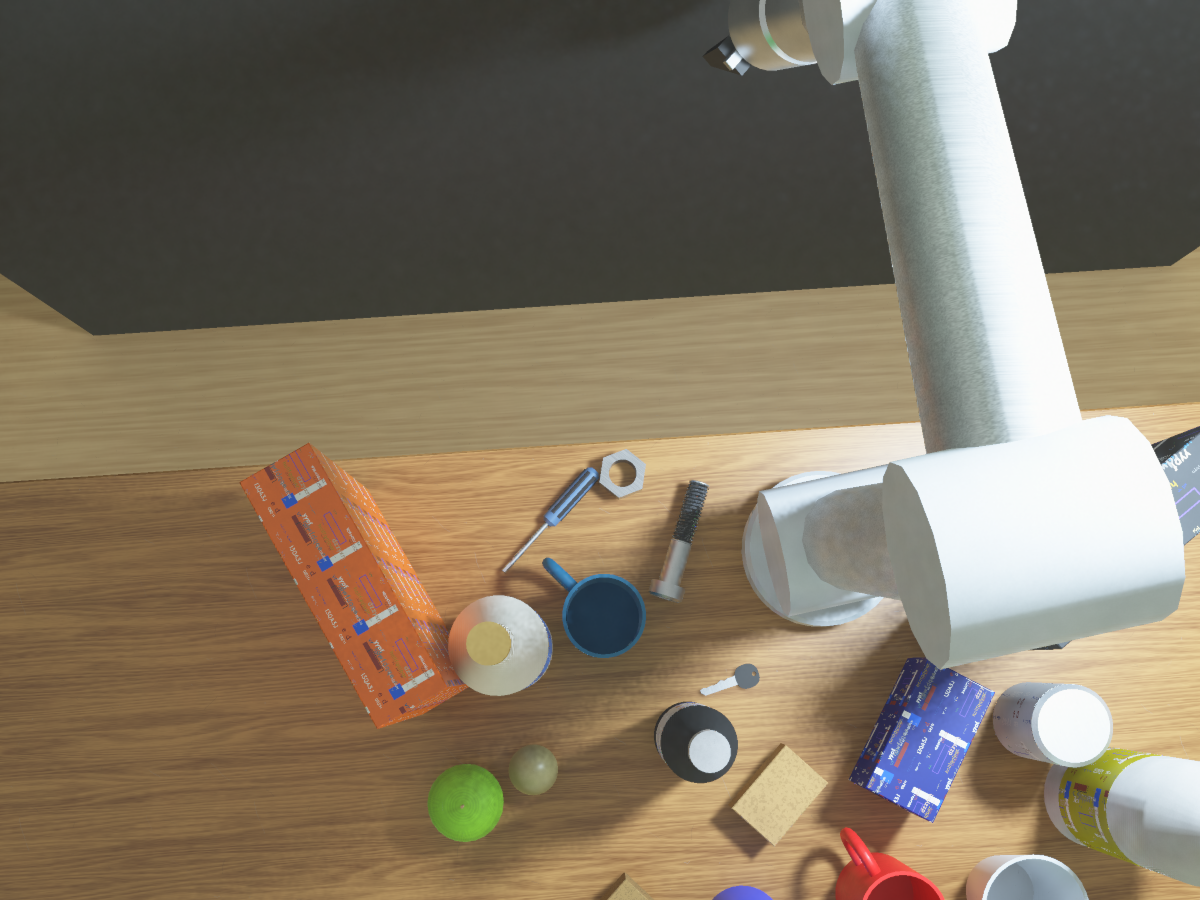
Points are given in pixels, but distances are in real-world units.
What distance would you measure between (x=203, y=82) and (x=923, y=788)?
898mm

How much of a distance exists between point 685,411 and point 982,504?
1595 millimetres

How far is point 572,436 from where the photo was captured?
2.26 metres

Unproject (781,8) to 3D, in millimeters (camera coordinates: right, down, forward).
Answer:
(129, -313, 1038)

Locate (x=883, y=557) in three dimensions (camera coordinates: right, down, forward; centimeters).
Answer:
(16.8, 6.4, 86.6)

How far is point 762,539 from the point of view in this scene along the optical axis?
48.75 inches

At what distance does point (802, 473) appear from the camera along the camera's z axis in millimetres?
1293

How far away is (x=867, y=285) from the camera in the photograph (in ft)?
7.55

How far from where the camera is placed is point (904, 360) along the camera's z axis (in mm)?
2284

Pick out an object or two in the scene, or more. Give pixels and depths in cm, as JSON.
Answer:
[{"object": "bolt", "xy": [680, 545], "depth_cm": 128.9}, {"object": "mug", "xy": [877, 870], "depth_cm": 118.0}]

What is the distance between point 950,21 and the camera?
88.1 cm

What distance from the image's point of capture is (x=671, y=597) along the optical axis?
4.192 feet

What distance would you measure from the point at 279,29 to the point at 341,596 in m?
0.53

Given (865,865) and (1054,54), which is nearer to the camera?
(865,865)

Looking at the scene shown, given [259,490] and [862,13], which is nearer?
[862,13]

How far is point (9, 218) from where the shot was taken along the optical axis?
1.70 meters

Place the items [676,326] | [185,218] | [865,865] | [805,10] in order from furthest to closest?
[676,326] → [185,218] → [865,865] → [805,10]

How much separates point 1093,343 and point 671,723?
140.0cm
